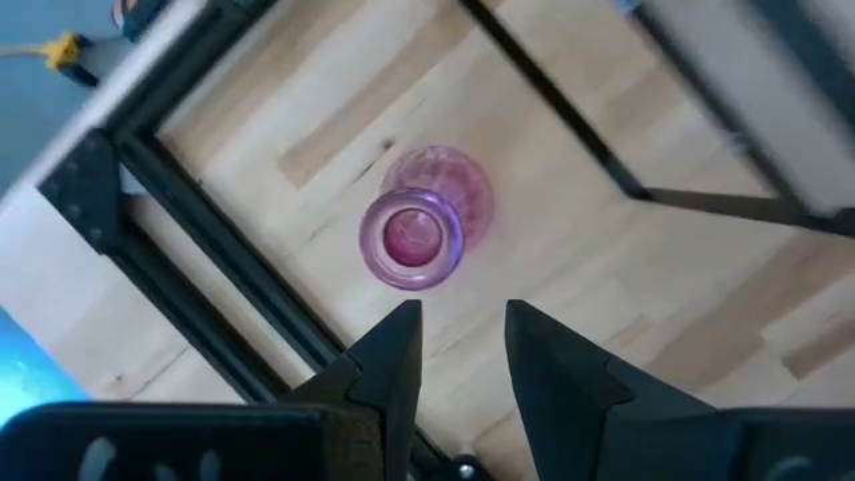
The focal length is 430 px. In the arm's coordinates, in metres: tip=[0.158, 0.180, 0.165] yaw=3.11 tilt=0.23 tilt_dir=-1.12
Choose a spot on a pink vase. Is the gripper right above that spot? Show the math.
Pink vase: pixel (429, 218)
Spot straight below the gripper: (476, 235)
Offset right in the image ≈ -0.014 m
Offset up in the image ≈ 0.023 m
Image right, in the arm's axes = (cos(yaw), sin(yaw)) = (cos(3.11), sin(3.11)) = (-1.000, 0.032)
Image up, in the arm's axes = (-sin(yaw), cos(yaw)) = (-0.032, -1.000)
Move = offset right × image right + offset up × image up = -0.014 × (-1.000, 0.032) + 0.023 × (-0.032, -1.000) = (0.013, -0.023) m
Goal = tip + move = (0.158, 0.180) + (0.013, -0.023) = (0.171, 0.157) m
Distance to move = √(0.013² + (-0.023)²) = 0.026 m
Lined up (within 0.02 m)? 0.026 ≥ 0.02, so no
